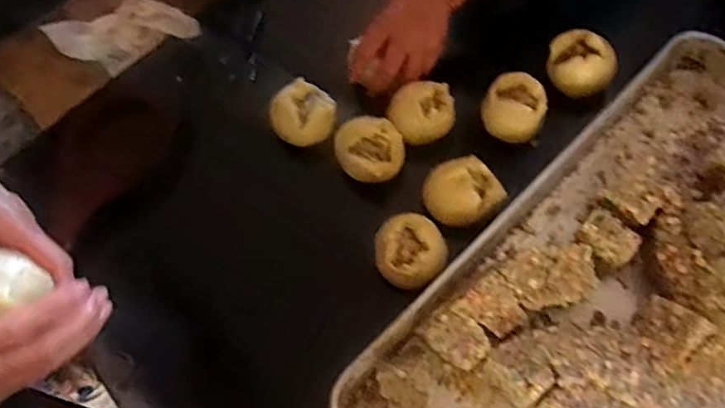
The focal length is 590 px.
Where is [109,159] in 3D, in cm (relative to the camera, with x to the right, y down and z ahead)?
(-31.1, -5.5, 72.9)

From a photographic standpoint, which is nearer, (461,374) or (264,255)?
(461,374)

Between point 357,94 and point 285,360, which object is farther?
point 285,360

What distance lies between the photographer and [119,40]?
2.635 ft

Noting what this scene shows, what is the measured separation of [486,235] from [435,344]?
12.9cm

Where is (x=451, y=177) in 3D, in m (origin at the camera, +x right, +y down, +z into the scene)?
(0.095, -0.029, 0.620)

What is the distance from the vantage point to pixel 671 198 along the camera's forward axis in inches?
23.27

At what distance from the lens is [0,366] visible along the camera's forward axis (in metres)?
0.373

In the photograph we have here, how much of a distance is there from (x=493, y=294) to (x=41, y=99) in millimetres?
664

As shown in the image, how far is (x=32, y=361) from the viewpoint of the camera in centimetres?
38.3

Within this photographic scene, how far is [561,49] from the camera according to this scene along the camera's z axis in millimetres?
701

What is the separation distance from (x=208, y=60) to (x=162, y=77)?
0.071 meters

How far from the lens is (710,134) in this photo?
61.1cm

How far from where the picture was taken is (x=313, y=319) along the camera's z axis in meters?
0.914

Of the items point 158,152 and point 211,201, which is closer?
point 158,152

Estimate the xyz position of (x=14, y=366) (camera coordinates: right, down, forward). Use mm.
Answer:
(-221, 103, 378)

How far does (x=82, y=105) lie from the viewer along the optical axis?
776mm

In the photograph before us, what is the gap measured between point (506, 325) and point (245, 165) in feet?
1.427

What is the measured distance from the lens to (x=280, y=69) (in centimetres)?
84.4

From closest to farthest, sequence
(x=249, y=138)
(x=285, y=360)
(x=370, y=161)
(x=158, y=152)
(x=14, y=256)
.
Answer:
(x=14, y=256), (x=370, y=161), (x=158, y=152), (x=249, y=138), (x=285, y=360)

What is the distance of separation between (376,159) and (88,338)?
1.168 feet

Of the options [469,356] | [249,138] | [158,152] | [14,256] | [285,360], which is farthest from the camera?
[285,360]

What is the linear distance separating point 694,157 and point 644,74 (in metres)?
0.122
